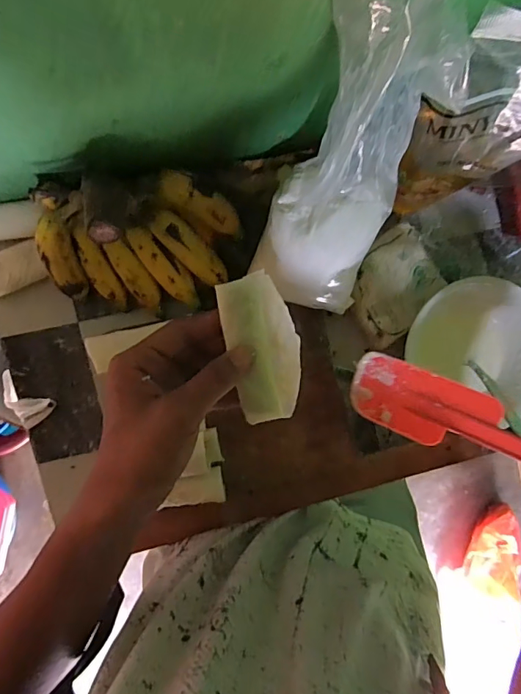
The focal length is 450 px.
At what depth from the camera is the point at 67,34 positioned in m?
0.21

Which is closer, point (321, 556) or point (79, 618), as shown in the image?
point (79, 618)

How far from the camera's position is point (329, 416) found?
487 millimetres

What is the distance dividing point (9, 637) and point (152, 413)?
0.618 feet

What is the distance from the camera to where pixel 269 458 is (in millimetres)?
481

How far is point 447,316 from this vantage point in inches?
18.44

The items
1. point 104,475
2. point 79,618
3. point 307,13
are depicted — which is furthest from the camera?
point 79,618

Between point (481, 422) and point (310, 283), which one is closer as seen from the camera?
point (481, 422)

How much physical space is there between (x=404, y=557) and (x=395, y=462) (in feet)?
0.40

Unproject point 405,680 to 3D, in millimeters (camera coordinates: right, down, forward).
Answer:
(109, 250, 341)

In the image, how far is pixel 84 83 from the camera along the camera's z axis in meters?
0.26

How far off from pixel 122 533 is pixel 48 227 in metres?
0.26

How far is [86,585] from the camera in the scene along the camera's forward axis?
31.7 centimetres

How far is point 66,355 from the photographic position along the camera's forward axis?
46.9cm

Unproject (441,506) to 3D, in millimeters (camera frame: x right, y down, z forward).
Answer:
(583, 514, 1464)

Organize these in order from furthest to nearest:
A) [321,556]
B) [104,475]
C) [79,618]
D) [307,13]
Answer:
[321,556], [79,618], [104,475], [307,13]

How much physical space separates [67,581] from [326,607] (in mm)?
194

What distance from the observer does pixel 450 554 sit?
1.46 meters

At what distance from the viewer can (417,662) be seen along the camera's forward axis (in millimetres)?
397

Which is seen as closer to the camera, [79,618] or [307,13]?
[307,13]

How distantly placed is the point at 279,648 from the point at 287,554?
11.3 cm

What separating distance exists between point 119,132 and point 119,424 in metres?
0.21

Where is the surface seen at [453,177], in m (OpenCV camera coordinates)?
(0.159, -0.140, 0.375)
